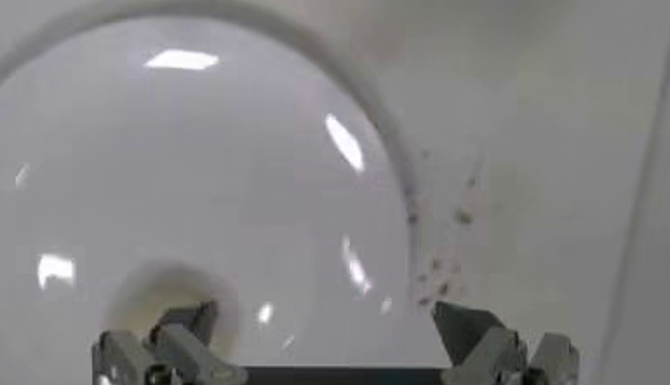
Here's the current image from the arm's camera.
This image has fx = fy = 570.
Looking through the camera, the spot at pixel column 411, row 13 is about 428 millimetres away.
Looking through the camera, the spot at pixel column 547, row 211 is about 467 millimetres away.
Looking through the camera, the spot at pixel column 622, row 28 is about 475 millimetres away.
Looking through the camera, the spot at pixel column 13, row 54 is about 362 millimetres away.
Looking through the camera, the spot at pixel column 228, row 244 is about 402 millimetres away.
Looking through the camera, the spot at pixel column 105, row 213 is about 379 millimetres away.
